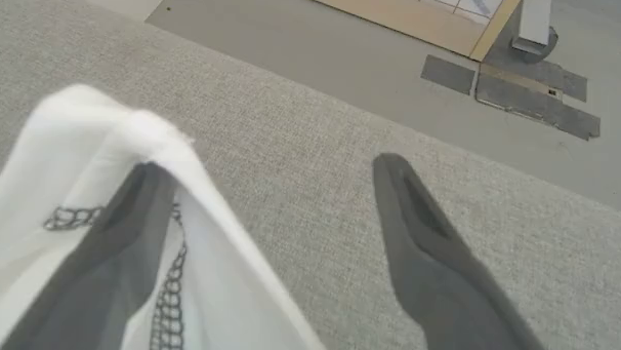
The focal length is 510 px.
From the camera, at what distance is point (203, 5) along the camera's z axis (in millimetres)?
753

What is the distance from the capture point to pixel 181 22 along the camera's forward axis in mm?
729

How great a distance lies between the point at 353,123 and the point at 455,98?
0.534 m

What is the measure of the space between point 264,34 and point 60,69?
55.0 centimetres

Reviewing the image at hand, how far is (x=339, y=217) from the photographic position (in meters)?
0.202

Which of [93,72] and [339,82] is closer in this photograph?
[93,72]

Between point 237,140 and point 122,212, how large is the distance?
0.434 ft

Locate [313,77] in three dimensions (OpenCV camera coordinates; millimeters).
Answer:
(4, -137, 708)

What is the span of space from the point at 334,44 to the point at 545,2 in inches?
11.90

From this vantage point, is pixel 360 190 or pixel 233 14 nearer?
pixel 360 190

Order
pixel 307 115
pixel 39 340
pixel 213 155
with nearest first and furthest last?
1. pixel 39 340
2. pixel 213 155
3. pixel 307 115

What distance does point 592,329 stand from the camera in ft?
0.651

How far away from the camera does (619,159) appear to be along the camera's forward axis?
2.352 feet

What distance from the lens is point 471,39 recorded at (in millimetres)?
726

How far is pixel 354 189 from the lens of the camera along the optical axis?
0.694 ft

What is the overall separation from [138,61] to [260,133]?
7.1 centimetres

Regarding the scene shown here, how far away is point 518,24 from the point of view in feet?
2.370

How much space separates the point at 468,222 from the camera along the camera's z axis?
0.704 feet

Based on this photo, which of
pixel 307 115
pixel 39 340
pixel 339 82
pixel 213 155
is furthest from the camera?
pixel 339 82

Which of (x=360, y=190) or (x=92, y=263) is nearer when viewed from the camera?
(x=92, y=263)

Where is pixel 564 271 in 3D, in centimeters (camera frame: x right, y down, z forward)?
(9.7, 3.6, 21.0)

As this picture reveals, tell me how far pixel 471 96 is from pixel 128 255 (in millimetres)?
713

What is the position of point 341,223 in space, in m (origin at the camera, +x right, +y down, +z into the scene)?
(0.012, 0.018, 0.201)
